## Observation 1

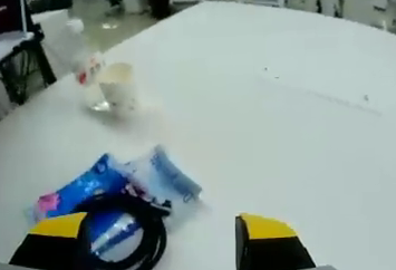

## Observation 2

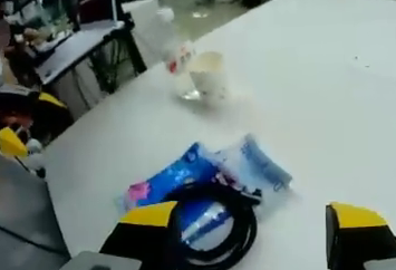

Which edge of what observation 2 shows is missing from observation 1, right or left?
left

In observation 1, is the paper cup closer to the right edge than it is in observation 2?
no

